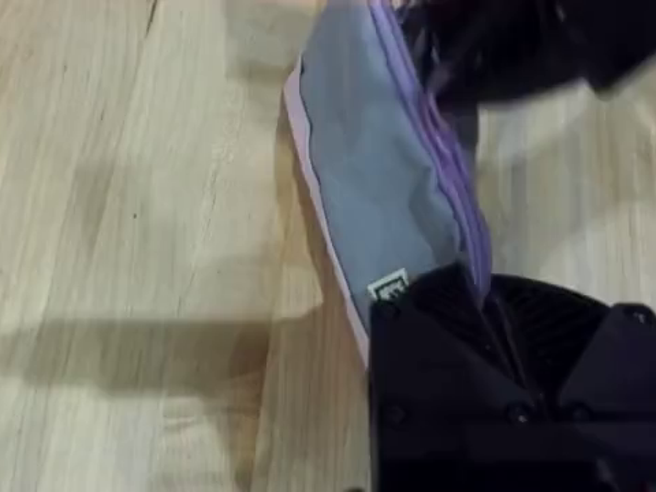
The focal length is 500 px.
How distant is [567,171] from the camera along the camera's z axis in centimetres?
36.0

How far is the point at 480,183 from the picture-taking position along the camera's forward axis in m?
0.334

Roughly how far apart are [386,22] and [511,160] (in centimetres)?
18.4

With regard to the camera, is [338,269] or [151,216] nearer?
[338,269]

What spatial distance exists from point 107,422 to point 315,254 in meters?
0.132

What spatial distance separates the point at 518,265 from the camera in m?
0.325

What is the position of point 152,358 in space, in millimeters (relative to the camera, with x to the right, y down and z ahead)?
(-86, 55, 250)

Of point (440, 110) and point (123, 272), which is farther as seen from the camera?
point (123, 272)

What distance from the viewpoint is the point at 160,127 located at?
0.931 feet

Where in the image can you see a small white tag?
(390, 289)

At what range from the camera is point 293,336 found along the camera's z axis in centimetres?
27.1

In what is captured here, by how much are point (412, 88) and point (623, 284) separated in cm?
25.0

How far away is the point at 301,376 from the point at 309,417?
0.070ft

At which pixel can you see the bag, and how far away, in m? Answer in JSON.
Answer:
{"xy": [379, 178], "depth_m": 0.208}

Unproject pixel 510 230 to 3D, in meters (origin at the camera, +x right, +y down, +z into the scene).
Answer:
(0.124, -0.011, 0.331)

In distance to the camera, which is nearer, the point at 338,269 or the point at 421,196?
the point at 421,196

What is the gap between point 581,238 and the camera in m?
0.346

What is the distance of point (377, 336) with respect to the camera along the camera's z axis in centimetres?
15.3

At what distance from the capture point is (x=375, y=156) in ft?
0.683
